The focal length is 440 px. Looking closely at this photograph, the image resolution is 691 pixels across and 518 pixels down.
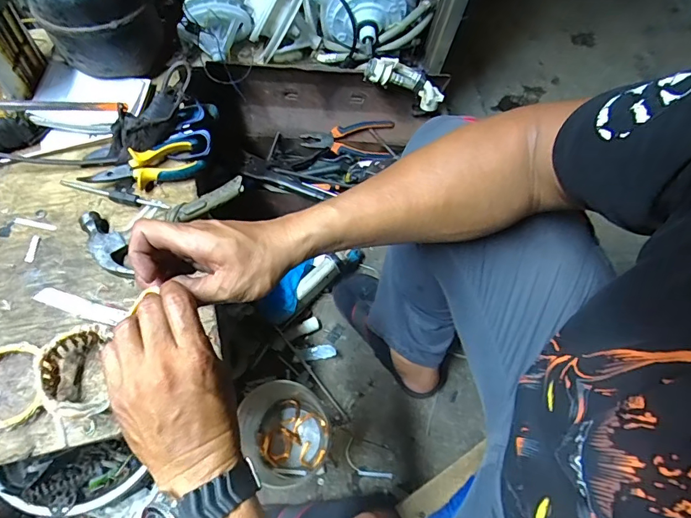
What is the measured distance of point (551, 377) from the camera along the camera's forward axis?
36.8 cm

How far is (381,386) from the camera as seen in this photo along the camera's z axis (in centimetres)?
83.1

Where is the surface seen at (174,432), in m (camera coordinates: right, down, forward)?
(-0.116, 0.117, 0.295)

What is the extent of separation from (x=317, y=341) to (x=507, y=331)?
410 mm

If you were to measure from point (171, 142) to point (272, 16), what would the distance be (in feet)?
1.293

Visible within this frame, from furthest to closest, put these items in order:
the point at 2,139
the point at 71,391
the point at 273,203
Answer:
the point at 273,203 > the point at 2,139 > the point at 71,391

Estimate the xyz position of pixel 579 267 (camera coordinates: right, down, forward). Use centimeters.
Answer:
(24.6, 0.8, 49.5)

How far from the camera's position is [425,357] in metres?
0.723

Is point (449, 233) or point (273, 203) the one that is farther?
point (273, 203)

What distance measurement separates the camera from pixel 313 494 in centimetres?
74.8

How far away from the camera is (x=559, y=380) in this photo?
0.353m

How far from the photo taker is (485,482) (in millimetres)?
501

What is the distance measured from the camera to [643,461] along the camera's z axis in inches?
10.29

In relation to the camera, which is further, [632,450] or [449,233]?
[449,233]

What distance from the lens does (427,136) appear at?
532 mm

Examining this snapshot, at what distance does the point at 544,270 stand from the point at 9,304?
0.611 meters

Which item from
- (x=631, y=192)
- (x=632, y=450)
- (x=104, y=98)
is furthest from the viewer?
(x=104, y=98)

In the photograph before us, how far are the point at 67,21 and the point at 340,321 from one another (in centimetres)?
64.2

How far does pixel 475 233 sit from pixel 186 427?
0.292 meters

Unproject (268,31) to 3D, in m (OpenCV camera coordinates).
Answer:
(-0.150, -0.444, 0.831)

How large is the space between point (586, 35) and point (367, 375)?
117.7cm

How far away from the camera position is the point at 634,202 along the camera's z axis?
1.009 ft

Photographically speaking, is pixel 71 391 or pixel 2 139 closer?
pixel 71 391
